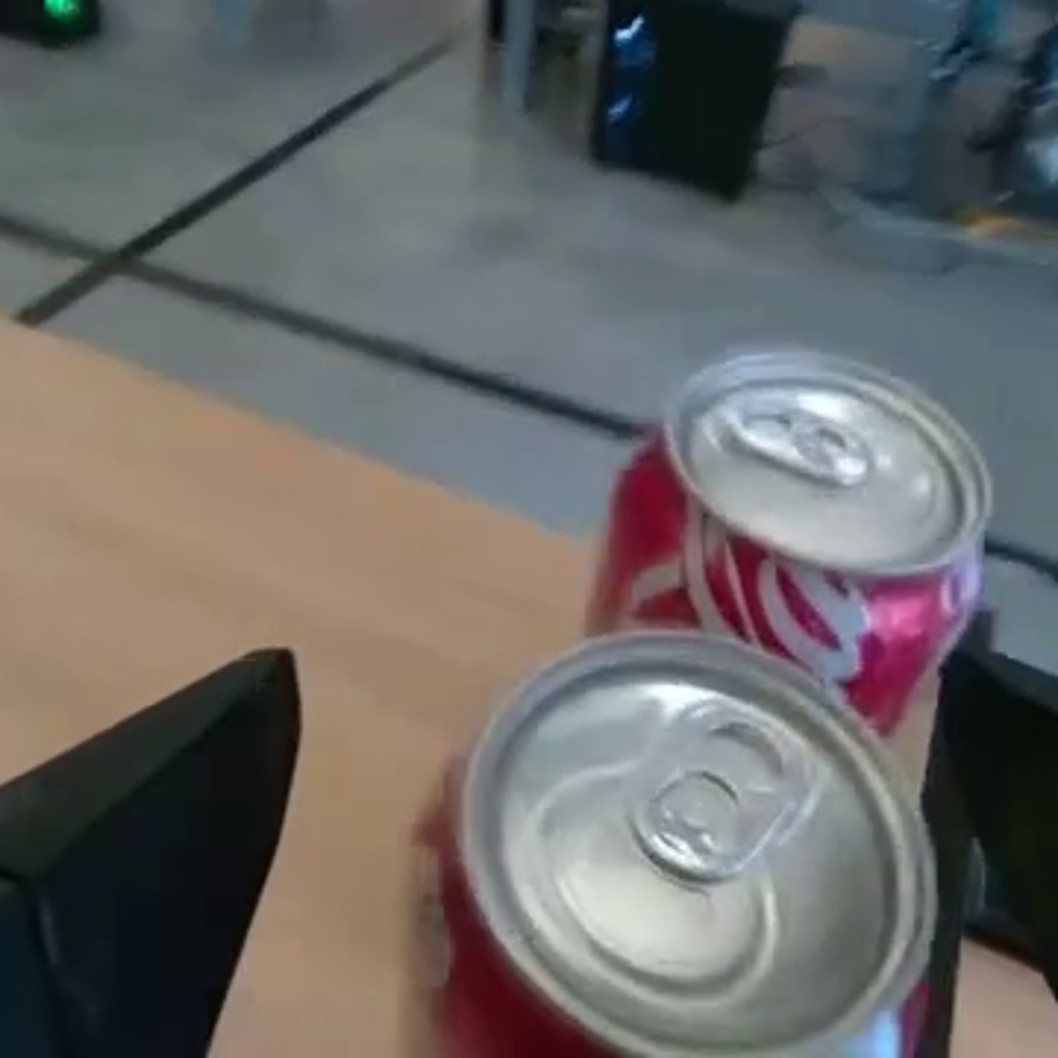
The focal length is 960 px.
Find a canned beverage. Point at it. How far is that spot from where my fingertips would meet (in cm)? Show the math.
Where the fingertips would meet: pixel (627, 688), depth ≈ 10.9 cm
Canned beverage: pixel (803, 489), depth ≈ 15.2 cm
Ahead = object depth - fingertip depth = 15.2 - 10.9 = 4.3 cm
Right of the fingertips ≈ 3.2 cm
Down from the fingertips ≈ -2.4 cm
Total distance = √(ahead² + right² + down²) = √(4.3² + 3.2² + (-2.4)²) = 5.9 cm
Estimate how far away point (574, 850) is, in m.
0.105
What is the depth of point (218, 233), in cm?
222.8
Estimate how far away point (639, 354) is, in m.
2.071
